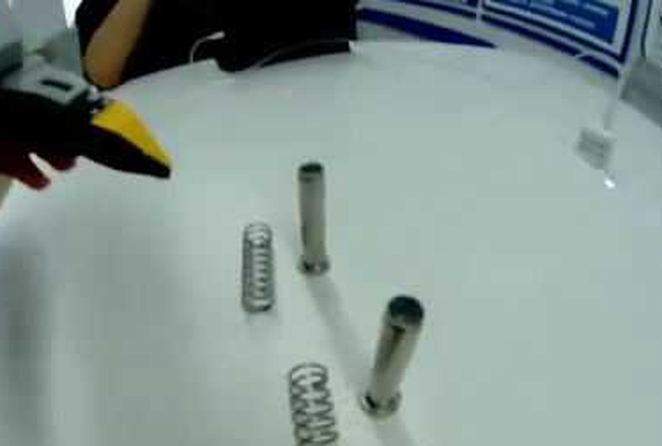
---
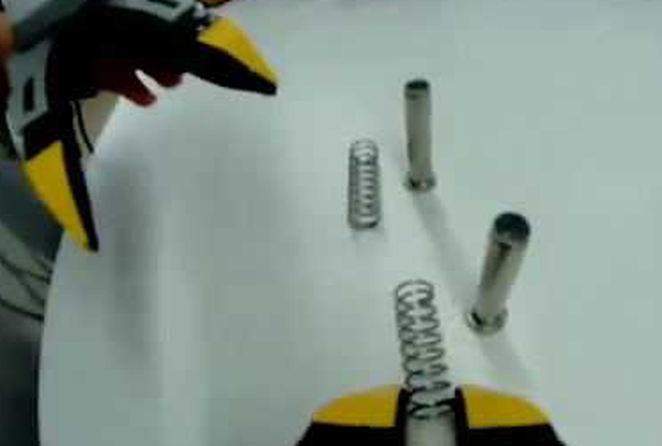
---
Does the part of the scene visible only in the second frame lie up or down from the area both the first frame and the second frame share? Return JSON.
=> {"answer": "down"}
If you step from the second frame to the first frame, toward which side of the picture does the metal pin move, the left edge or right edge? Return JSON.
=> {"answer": "left edge"}
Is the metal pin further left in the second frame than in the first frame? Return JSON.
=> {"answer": "no"}
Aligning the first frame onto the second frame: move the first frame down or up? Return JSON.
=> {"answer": "up"}
